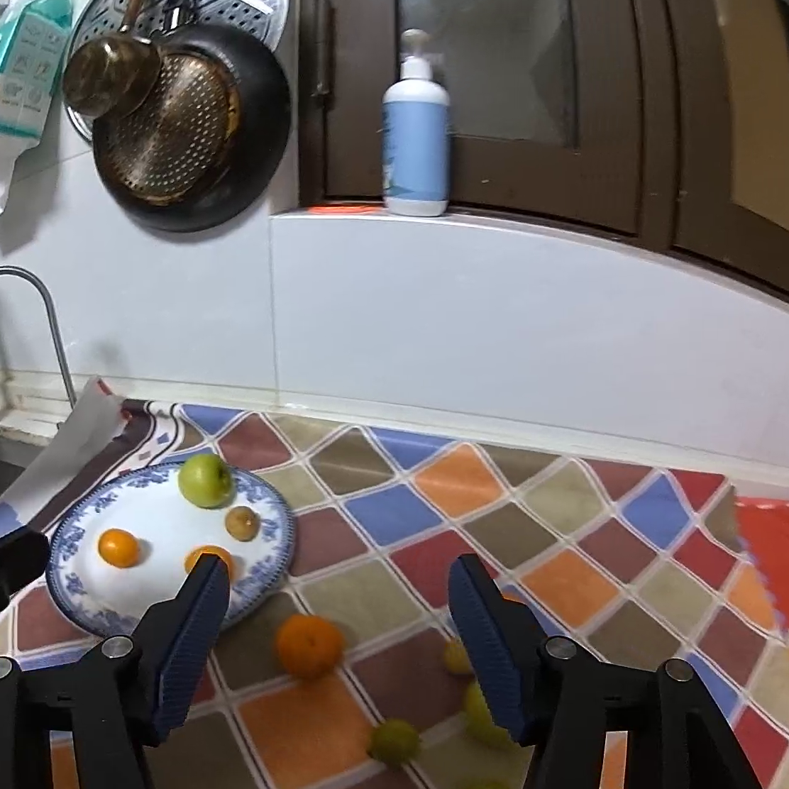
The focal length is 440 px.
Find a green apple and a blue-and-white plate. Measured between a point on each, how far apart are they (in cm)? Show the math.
Green apple: pixel (205, 480), depth ~ 36.9 cm
Blue-and-white plate: pixel (77, 580), depth ~ 29.6 cm
Gap in the image plane ~ 12.2 cm
Depth gap = 36.9 - 29.6 = 7.3 cm
Straight-line distance = sqrt(gap in the image plane**2 + depth gap**2) = sqrt(12.2**2 + 7.3**2) = 14.2 cm
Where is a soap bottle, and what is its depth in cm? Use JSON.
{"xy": [414, 133], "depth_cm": 30.5}
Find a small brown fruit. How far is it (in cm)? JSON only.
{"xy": [242, 523], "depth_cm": 34.7}
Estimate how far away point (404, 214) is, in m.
0.357
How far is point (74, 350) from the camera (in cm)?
51.3
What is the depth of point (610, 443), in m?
0.393
